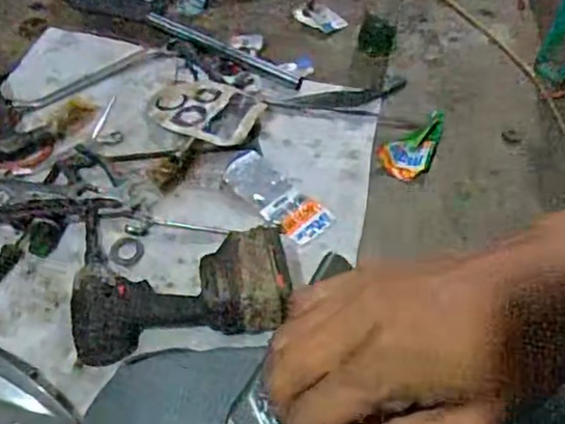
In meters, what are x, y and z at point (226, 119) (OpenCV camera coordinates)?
(-0.089, -0.146, 0.985)

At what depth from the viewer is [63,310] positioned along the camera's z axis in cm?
80.3

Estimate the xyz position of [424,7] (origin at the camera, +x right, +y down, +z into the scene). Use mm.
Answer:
(292, -423, 1320)

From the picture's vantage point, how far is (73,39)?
114.9 centimetres

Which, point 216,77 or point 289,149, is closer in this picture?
point 289,149

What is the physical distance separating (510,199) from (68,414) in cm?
70.1

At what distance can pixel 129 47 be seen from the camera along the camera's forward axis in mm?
1136

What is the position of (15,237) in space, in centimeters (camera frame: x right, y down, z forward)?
(-36.5, 3.5, 83.4)

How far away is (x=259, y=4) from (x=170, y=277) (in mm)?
694

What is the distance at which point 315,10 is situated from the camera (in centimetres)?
126.2

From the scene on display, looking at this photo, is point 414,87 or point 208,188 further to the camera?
point 414,87

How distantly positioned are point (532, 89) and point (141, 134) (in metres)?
0.699

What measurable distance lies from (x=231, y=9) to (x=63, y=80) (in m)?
0.379

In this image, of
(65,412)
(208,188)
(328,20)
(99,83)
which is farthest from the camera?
(328,20)

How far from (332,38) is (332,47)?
0.024m

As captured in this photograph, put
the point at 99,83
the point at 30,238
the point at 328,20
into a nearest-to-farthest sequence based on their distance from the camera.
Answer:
the point at 30,238 < the point at 99,83 < the point at 328,20

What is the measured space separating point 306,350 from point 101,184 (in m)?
0.697

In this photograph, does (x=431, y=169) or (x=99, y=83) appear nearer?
(x=431, y=169)

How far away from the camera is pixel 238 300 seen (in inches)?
28.41

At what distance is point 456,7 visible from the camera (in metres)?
1.342

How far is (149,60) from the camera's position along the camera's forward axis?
3.687ft

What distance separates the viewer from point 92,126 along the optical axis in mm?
990

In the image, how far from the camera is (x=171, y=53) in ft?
3.742
